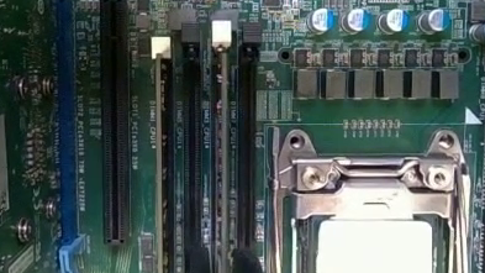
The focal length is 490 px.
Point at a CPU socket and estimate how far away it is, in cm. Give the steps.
Location: (372, 239)
Edge pixels: (273, 233), (469, 233)
Size in pixels = 469 − 273 = 196 px
Physical size ≈ 7.3 cm
Depth = focal length × physical size / size in pixels = 490 × 7.3 / 196 = 18.2 cm
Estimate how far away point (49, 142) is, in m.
0.165
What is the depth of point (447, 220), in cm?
18.0
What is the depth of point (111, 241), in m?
0.184
